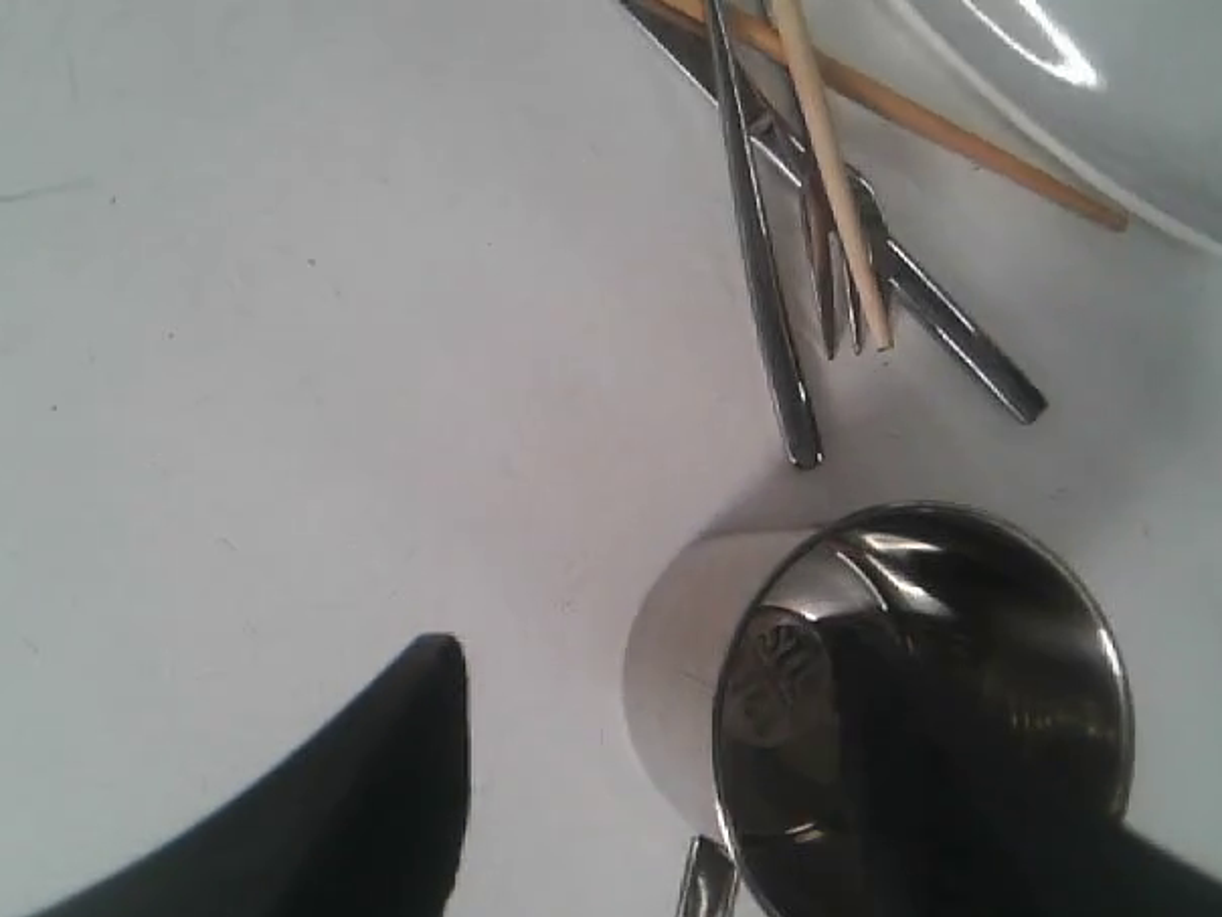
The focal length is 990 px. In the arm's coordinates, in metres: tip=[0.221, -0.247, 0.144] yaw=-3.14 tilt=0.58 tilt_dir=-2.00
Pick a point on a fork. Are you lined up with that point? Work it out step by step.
Fork: pixel (824, 290)
Where the gripper would land: (518, 655)
Offset right in the image ≈ 0.077 m
Offset up in the image ≈ 0.094 m
Image right, in the arm's axes = (cos(yaw), sin(yaw)) = (cos(-3.14), sin(-3.14)) = (-1.000, -0.002)
Image up, in the arm's axes = (-sin(yaw), cos(yaw)) = (0.002, -1.000)
Move = offset right * image right + offset up * image up = 0.077 * (-1.000, -0.002) + 0.094 * (0.002, -1.000) = (-0.077, -0.094) m
New position = tip + move = (0.221, -0.247) + (-0.077, -0.094) = (0.144, -0.341) m
Distance to move = sqrt((-0.077)^2 + (-0.094)^2) = 0.122 m
Lined up (within 0.02 m)? 0.122 >= 0.02, so no
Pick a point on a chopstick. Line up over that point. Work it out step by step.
Chopstick: pixel (820, 142)
Where the gripper would land: (518, 655)
Offset right in the image ≈ 0.071 m
Offset up in the image ≈ 0.128 m
Image right, in the arm's axes = (cos(yaw), sin(yaw)) = (cos(-3.14), sin(-3.14)) = (-1.000, -0.002)
Image up, in the arm's axes = (-sin(yaw), cos(yaw)) = (0.002, -1.000)
Move = offset right * image right + offset up * image up = 0.071 * (-1.000, -0.002) + 0.128 * (0.002, -1.000) = (-0.071, -0.128) m
New position = tip + move = (0.221, -0.247) + (-0.071, -0.128) = (0.150, -0.375) m
Distance to move = sqrt((-0.071)^2 + (-0.128)^2) = 0.146 m
Lined up before the move (within 0.02 m)? 0.146 >= 0.02, so no
